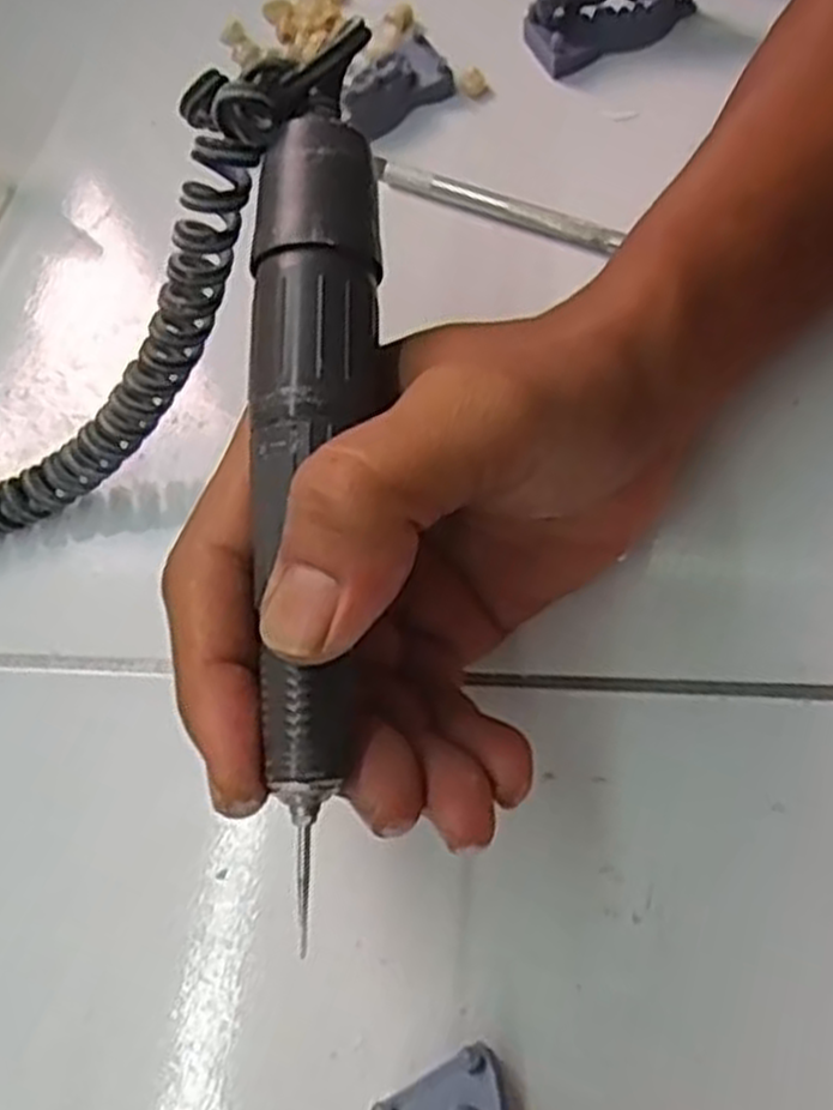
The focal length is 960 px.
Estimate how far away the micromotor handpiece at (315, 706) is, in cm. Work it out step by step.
Endpoints: (330, 118), (304, 943)
Physical size ≈ 17.8 cm
Size in the image = √((330 − 304)² + (943 − 118)²) = 825 px
Depth = focal length × physical size / size in the image = 960 × 17.8 / 825 = 20.7 cm
